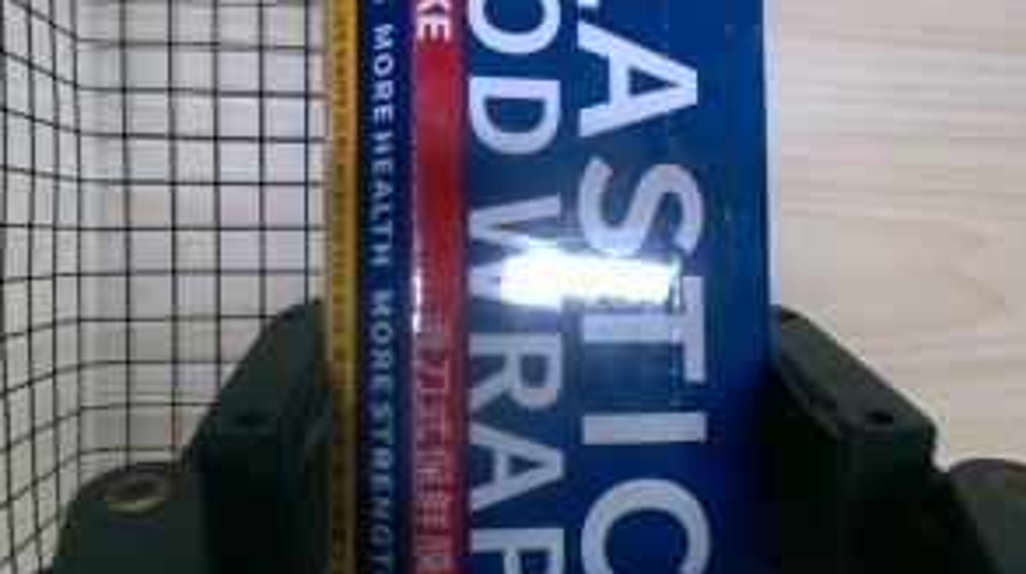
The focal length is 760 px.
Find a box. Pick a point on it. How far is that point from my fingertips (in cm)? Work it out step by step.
Where the fingertips would meet: at (524, 355), depth ≈ 11.4 cm
Box: at (548, 208), depth ≈ 8.0 cm
Ahead = object depth - fingertip depth = 8.0 - 11.4 = -3.4 cm
Right of the fingertips ≈ 0.0 cm
Down from the fingertips ≈ -1.8 cm
Distance = sqrt(ahead^2 + right^2 + down^2) = sqrt((-3.4)^2 + 0.0^2 + (-1.8)^2) = 3.8 cm
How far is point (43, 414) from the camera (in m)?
0.22
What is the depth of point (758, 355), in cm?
8.3
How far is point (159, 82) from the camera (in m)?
0.22
